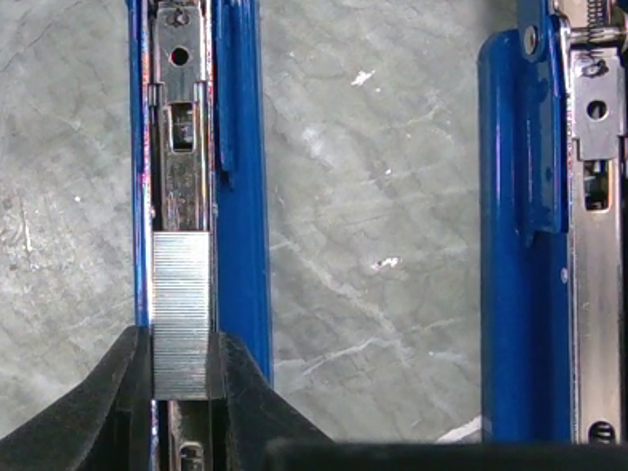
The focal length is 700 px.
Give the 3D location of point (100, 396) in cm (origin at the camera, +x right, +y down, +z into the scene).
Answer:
(-3.2, 2.4, 10.0)

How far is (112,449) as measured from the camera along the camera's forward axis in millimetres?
82

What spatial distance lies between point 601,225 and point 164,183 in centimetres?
9.4

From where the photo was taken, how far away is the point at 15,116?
0.178m

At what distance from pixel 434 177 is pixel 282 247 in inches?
1.66

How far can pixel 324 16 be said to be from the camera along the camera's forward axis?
0.178m

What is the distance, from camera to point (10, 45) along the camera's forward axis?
0.177m

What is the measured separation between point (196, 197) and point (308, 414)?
0.227 feet

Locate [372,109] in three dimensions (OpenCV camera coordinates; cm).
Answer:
(1.4, -3.1, 18.0)

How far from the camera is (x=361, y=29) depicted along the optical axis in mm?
178

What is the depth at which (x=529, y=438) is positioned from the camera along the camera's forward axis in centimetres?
17.6

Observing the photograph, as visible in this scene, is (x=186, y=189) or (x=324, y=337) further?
(x=324, y=337)

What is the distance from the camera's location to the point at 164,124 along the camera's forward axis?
0.153 m

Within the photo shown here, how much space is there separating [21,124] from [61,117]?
1.1 centimetres

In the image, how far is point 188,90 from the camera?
0.153 meters

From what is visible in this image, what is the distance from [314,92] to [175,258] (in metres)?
0.060

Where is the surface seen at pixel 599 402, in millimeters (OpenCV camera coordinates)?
(61, 36, 159)

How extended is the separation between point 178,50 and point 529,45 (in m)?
0.076

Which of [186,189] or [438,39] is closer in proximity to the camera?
[186,189]

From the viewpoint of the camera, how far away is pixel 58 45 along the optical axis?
177 mm
